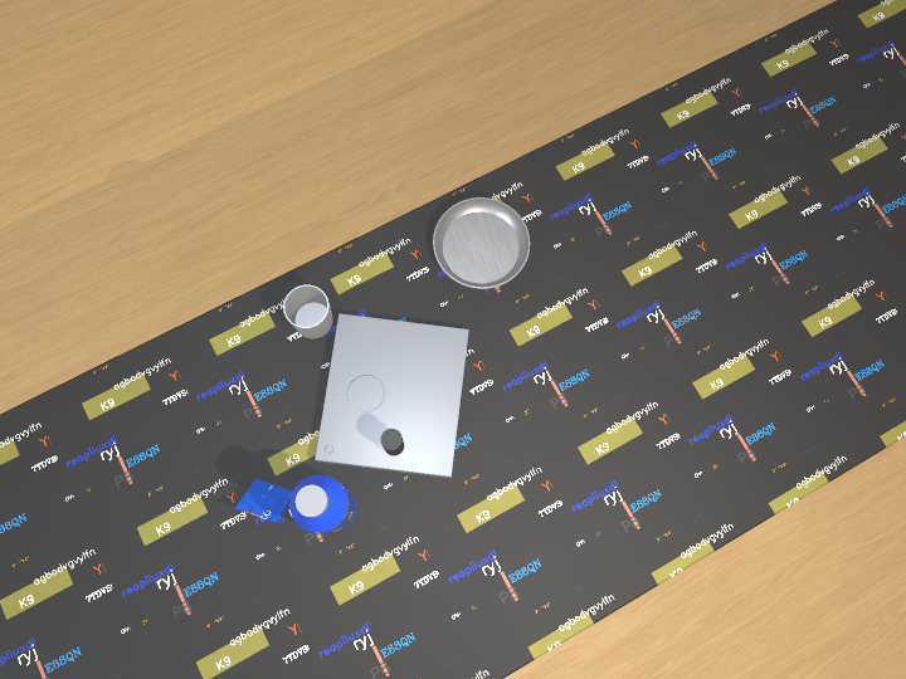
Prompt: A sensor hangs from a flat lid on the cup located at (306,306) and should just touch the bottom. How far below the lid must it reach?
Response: about 2 in

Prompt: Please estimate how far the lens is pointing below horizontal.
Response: about 75 deg

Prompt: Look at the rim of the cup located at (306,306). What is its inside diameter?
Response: about 2 in

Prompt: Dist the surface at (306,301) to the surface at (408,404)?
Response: about 7 in

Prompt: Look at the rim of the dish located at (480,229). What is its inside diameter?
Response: about 5 in

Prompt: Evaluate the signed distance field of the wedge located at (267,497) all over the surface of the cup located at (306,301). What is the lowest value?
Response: about 7 in

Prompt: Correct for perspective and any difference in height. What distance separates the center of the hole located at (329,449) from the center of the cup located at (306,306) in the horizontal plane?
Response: about 6 in

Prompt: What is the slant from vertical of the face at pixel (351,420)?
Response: about 90 deg

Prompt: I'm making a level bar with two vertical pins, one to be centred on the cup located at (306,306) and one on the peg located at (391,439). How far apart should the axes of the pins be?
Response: about 7 in

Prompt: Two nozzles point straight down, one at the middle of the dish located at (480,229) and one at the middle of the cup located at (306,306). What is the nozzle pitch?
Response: about 9 in

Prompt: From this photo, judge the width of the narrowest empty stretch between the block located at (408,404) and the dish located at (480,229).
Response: about 2 in

